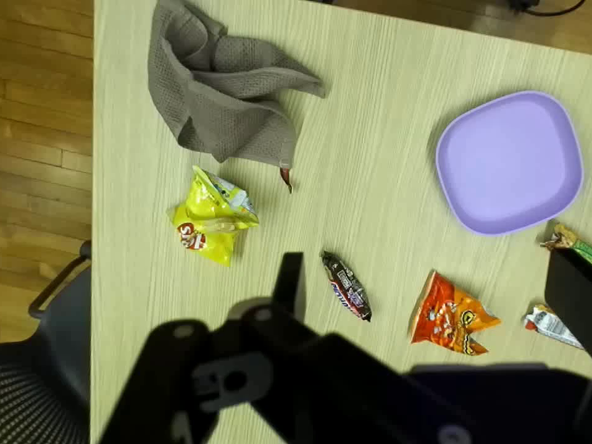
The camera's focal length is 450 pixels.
the lavender plate, width
(in centimeters) Roughly is fine. Just the number. 19
Please tell me the depth of the lavender plate as seen from the camera. (in centimeters) Roughly is fine. Just the number. 64
Need depth of the dark-wrapped candy bar from the camera. (in centimeters) Roughly is fine. Just the number. 69
How far is the lavender plate at (510, 163) away from the dark-wrapped candy bar at (347, 287)? (in centimeters) Roughly is fine. Just the number. 30
